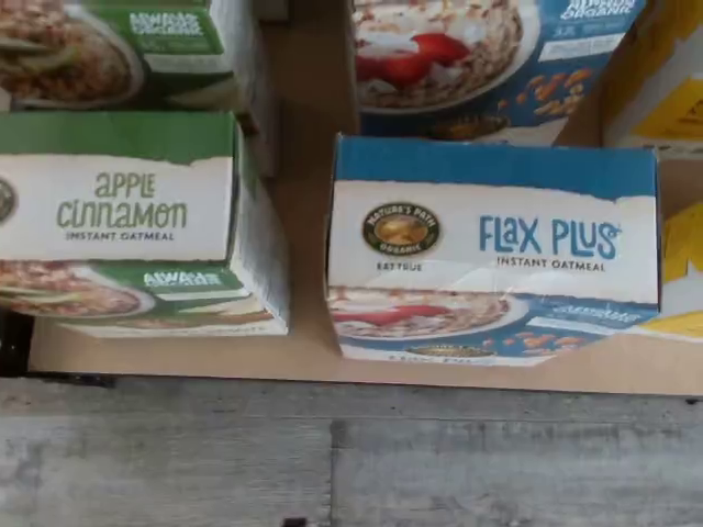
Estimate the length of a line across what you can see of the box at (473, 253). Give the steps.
Physical size ~ 12.2 cm
Opposite edges: (328, 246), (657, 262)
Size in the image = sqrt((657 - 328)**2 + (262 - 246)**2) = 329 px
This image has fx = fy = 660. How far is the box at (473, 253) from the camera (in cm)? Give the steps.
Distance = focal length * physical size / size in the image = 660 * 12.2 / 329 = 24.5 cm
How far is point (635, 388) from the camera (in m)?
0.441
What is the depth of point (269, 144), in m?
0.419
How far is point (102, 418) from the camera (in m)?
0.516
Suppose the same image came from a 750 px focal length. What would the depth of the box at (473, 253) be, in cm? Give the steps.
Distance = focal length * physical size / size in the image = 750 * 12.2 / 329 = 27.8 cm
